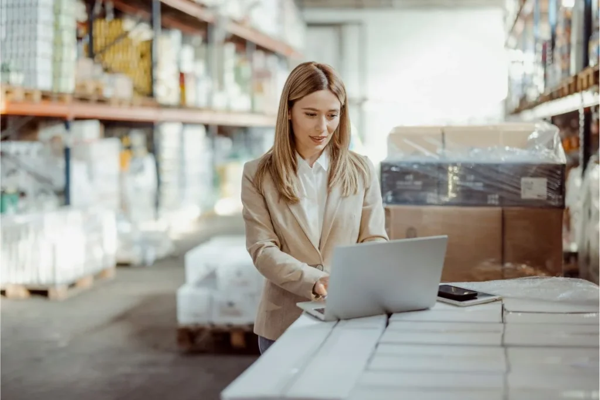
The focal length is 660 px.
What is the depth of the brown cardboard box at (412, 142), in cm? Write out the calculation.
Edges: (387, 143), (443, 142)
True size across the view ≈ 30.7 cm
Size in pixels = √((443 - 387)² + (143 - 142)²) = 56 px
Distance from the camera = focal length · true size / size in pixels = 660 · 30.7 / 56 = 361.8 cm
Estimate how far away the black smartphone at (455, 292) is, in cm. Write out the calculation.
Edges: (438, 289), (476, 297)
True size across the view ≈ 11.8 cm
Size in pixels = √((476 - 438)² + (297 - 289)²) = 39 px
Distance from the camera = focal length · true size / size in pixels = 660 · 11.8 / 39 = 199.7 cm
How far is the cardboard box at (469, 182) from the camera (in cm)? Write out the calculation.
Edges: (439, 180), (497, 180)
True size across the view ≈ 30.3 cm
Size in pixels = 497 - 439 = 58 px
Distance from the camera = focal length · true size / size in pixels = 660 · 30.3 / 58 = 344.8 cm
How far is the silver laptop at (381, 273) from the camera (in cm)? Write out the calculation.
Edges: (295, 304), (438, 287)
True size across the view ≈ 38.1 cm
Size in pixels = √((438 - 295)² + (304 - 287)²) = 144 px
Distance from the camera = focal length · true size / size in pixels = 660 · 38.1 / 144 = 174.6 cm
